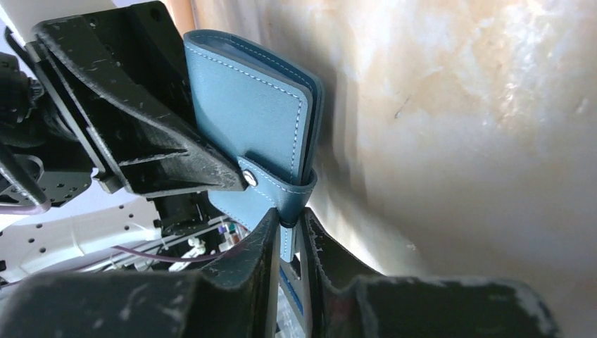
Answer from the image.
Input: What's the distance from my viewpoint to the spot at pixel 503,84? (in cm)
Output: Roughly 5.5cm.
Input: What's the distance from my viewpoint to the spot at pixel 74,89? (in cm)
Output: Roughly 15.6cm.
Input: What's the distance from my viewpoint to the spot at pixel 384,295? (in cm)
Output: Roughly 3.4cm.
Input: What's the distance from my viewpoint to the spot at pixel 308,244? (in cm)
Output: Roughly 10.4cm.
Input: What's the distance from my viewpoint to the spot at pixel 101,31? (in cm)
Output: Roughly 16.9cm.
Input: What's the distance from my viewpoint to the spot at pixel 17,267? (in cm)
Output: Roughly 38.4cm.
